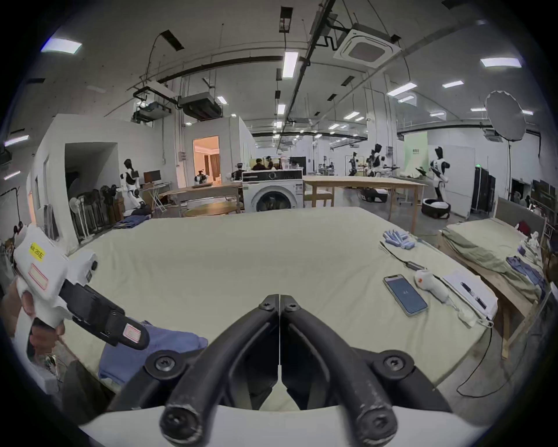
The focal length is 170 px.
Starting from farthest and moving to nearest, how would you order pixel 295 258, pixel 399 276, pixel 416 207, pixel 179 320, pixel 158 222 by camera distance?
pixel 416 207 > pixel 158 222 > pixel 295 258 > pixel 399 276 > pixel 179 320

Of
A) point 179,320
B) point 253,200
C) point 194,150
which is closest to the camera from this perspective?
point 179,320

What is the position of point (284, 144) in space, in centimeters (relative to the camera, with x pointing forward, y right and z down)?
(721.8, 27.8, -373.2)

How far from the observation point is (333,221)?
34.76 inches

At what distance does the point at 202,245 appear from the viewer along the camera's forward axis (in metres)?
0.65

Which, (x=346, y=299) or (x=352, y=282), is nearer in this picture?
(x=346, y=299)

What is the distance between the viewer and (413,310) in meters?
0.26

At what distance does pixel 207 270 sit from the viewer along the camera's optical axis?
0.48m

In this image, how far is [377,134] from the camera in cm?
505.0

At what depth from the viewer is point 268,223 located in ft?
2.94

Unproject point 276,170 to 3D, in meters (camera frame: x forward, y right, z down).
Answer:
(1.499, -0.026, -0.492)

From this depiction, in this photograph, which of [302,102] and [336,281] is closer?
[336,281]

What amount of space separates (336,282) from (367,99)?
25.265 feet

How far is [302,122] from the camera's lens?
682.3cm

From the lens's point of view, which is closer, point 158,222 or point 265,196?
point 158,222

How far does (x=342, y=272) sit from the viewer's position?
445mm

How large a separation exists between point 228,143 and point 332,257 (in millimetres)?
6405

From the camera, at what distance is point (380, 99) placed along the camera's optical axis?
4517mm

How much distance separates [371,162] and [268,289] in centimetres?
460.7

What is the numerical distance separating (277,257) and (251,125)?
848.8 centimetres

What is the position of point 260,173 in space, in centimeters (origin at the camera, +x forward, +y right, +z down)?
(149.5, -17.3, -46.7)

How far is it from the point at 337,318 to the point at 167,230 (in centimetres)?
98.1

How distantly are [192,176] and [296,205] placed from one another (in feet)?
19.23
